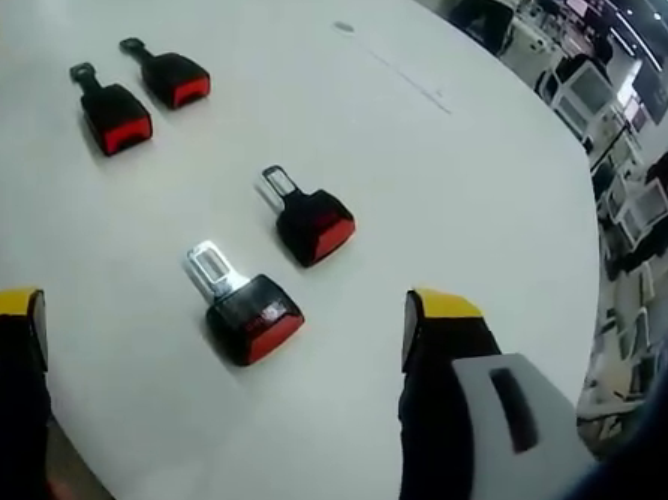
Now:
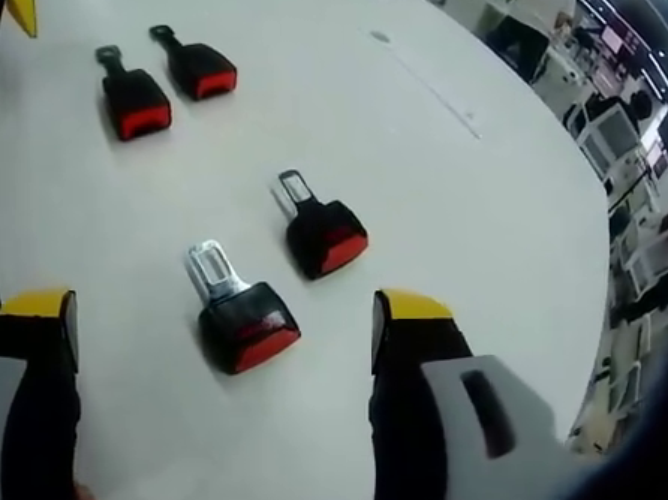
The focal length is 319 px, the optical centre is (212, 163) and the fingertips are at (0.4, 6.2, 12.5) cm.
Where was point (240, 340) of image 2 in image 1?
[248, 333]
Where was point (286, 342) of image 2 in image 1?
[292, 328]
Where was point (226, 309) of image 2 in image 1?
[231, 304]
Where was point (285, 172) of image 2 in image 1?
[268, 169]
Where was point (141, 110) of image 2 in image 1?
[122, 123]
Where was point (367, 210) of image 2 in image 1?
[352, 195]
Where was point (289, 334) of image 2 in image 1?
[294, 320]
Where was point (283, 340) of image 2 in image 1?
[289, 327]
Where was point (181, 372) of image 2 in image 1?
[192, 368]
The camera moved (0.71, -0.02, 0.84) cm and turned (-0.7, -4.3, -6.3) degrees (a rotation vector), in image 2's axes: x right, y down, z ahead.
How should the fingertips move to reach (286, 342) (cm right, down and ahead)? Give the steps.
Same point in image 1: (292, 328)
Lens distortion: too large to triangulate
Estimated depth ≈ 16.7 cm
Right of the camera ≈ 4.5 cm
Down from the camera ≈ 10.8 cm
Offset = (right, down, depth) − fingertips = (4.5, 10.8, 16.7) − (0.4, 6.2, 12.5) = (4.1, 4.6, 4.2) cm
Would the fingertips close on that exact spot? no
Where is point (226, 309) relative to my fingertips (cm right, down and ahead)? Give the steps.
Same point in image 1: (231, 304)
Lens distortion: too large to triangulate
Estimated depth ≈ 17.2 cm
Right of the camera ≈ 0.8 cm
Down from the camera ≈ 8.5 cm
Offset = (right, down, depth) − fingertips = (0.8, 8.5, 17.2) − (0.4, 6.2, 12.5) = (0.4, 2.3, 4.7) cm
Would the fingertips close on that exact spot? no
